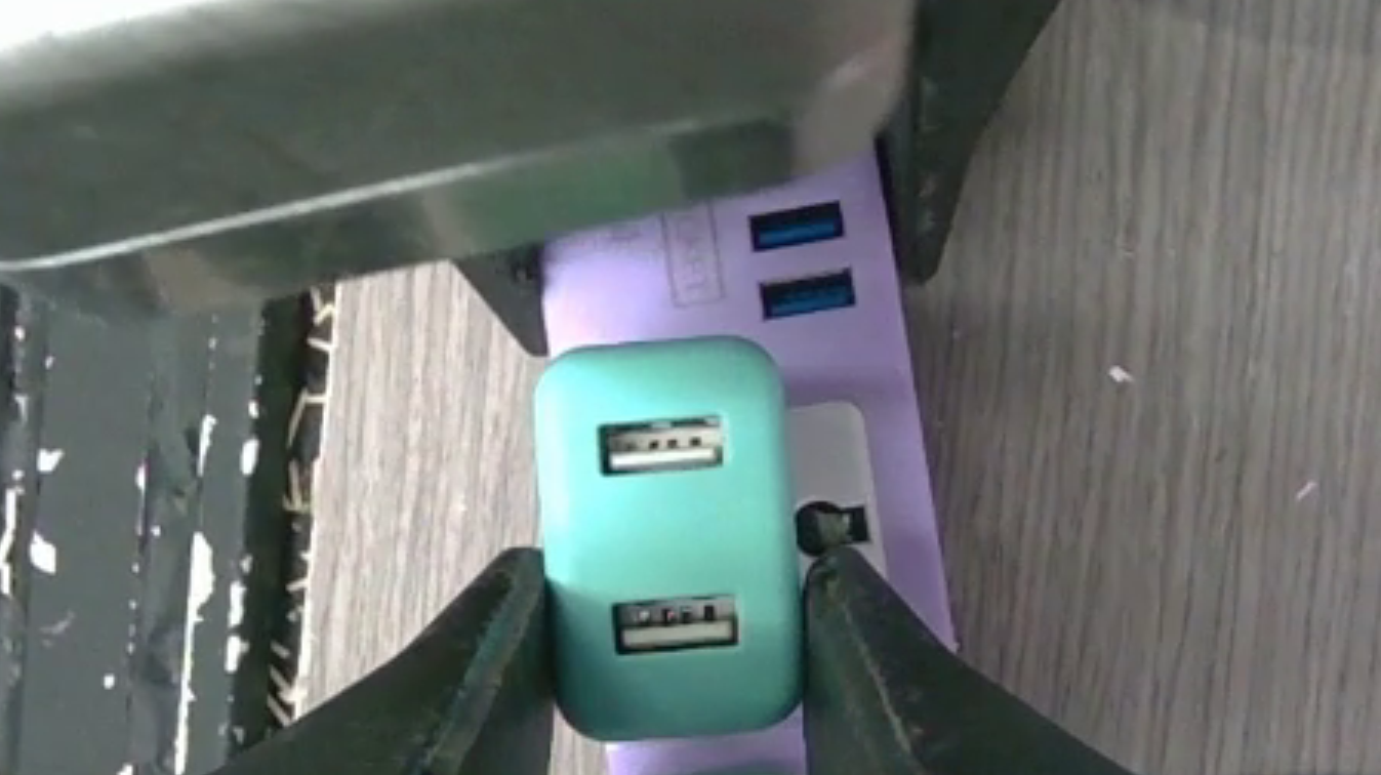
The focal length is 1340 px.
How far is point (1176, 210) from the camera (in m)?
0.206
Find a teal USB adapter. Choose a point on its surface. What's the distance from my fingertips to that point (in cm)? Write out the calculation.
Where the fingertips would meet: pixel (673, 575), depth ≈ 14.9 cm
Teal USB adapter: pixel (665, 502), depth ≈ 13.4 cm
Ahead = object depth - fingertip depth = 13.4 - 14.9 = -1.5 cm
Right of the fingertips ≈ 0.0 cm
Down from the fingertips ≈ -0.9 cm
Distance = √(ahead² + right² + down²) = √((-1.5)² + 0.0² + (-0.9)²) = 1.7 cm
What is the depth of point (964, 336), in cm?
21.0
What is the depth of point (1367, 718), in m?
0.203
